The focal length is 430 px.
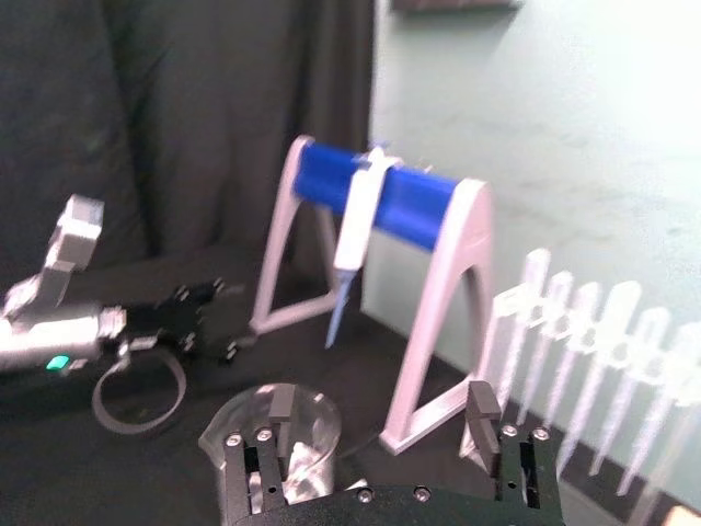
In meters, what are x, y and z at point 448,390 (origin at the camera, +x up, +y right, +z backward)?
(-0.156, 0.121, -0.529)

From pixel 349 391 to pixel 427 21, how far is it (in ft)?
2.352

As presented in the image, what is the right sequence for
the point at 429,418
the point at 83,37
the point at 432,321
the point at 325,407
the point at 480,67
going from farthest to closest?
the point at 480,67
the point at 83,37
the point at 429,418
the point at 432,321
the point at 325,407

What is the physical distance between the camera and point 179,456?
43.5 centimetres

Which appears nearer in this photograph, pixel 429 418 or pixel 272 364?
pixel 429 418

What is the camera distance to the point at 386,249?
107.1 cm

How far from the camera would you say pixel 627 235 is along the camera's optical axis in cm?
66.2

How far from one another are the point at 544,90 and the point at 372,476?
64.3 cm

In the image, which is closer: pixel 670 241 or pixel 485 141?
pixel 670 241

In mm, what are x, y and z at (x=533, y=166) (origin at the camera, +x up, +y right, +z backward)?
(170, 320, -746)

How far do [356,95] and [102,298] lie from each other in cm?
63.0

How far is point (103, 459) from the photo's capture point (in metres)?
0.426

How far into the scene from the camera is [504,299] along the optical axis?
380 mm

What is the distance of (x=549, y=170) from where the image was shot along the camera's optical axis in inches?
28.62

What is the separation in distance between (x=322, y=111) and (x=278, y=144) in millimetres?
116

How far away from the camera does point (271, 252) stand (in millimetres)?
617

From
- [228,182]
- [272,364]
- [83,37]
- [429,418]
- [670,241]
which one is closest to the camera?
[429,418]

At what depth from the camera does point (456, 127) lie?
84.2 centimetres

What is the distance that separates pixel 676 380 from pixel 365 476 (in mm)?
284

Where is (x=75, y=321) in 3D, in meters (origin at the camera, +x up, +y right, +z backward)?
(-0.055, -0.260, -0.405)

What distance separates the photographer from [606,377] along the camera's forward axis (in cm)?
72.6

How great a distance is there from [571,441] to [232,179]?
76.6cm
